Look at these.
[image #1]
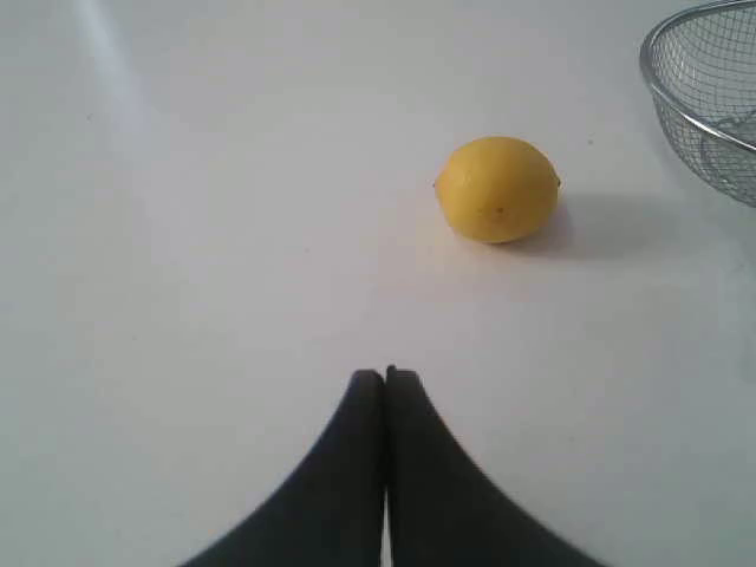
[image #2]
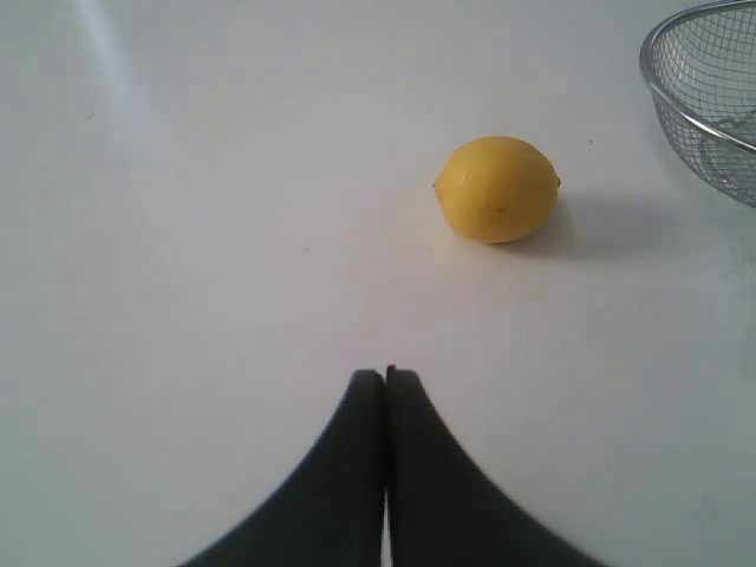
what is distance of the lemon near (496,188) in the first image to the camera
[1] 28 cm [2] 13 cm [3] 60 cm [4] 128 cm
1
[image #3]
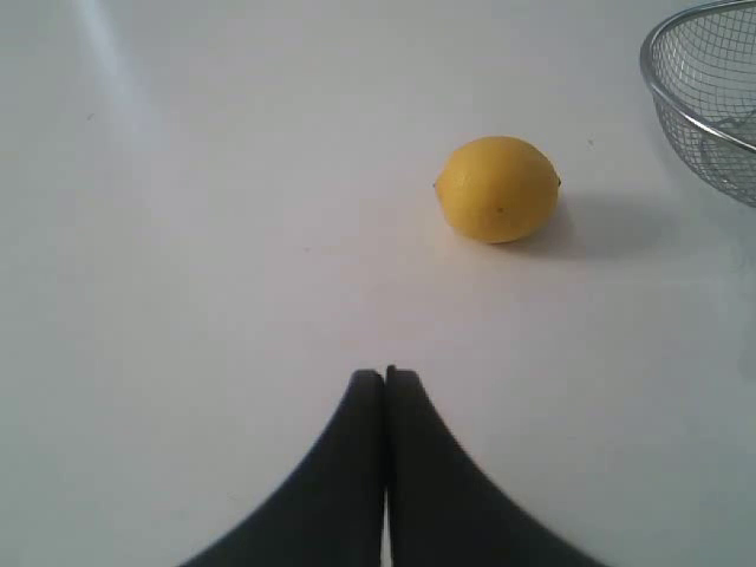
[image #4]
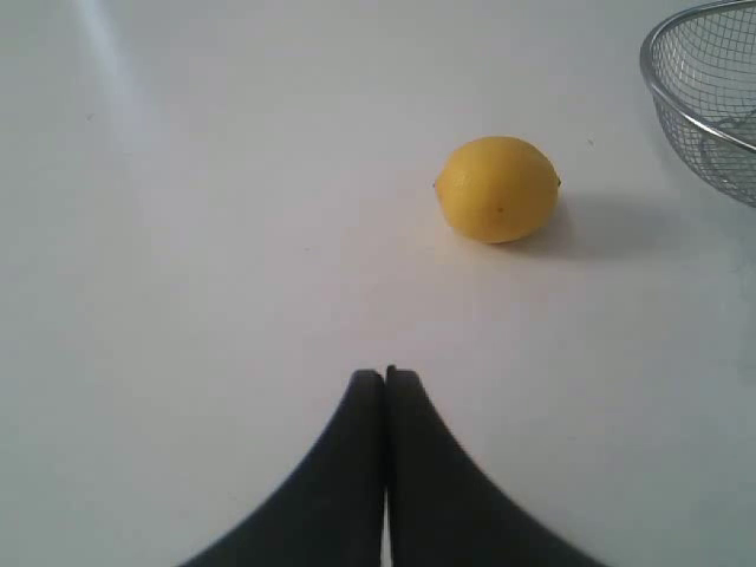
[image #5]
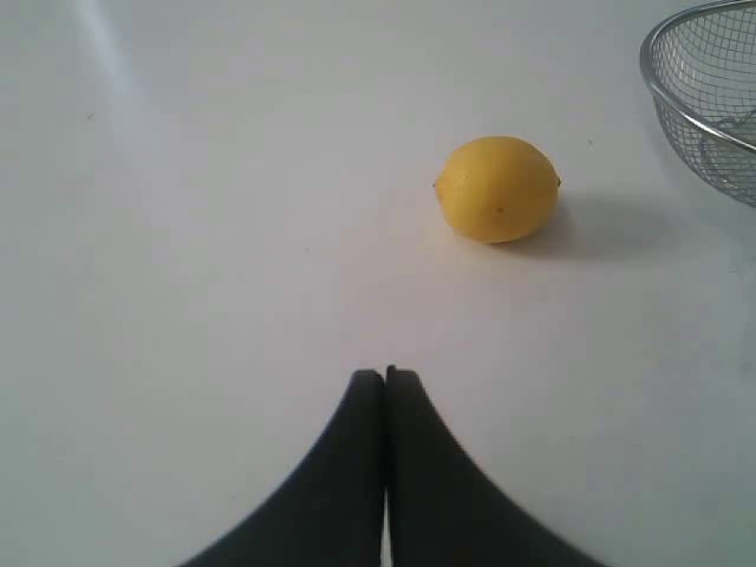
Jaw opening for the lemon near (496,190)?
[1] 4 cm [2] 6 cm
2
